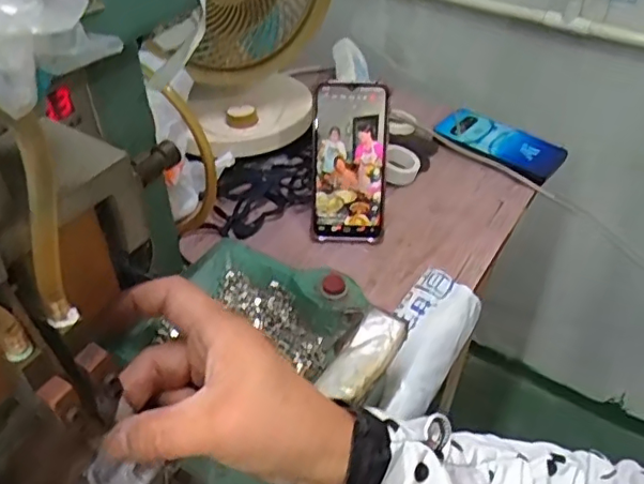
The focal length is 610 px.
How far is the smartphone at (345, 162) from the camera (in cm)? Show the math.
Edge pixels: (352, 82), (346, 241)
True span across the line of sight ~ 17.0 cm
Span in pixels = sqrt((352 - 346)**2 + (241 - 82)**2) = 159 px
Depth = focal length * true span / span in pixels = 610 * 17.0 / 159 = 65.2 cm
